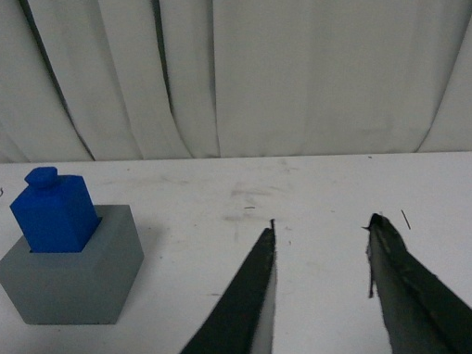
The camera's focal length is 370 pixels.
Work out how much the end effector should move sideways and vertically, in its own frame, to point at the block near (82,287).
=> left by 185 mm / down by 207 mm
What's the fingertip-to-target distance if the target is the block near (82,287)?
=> 316 mm
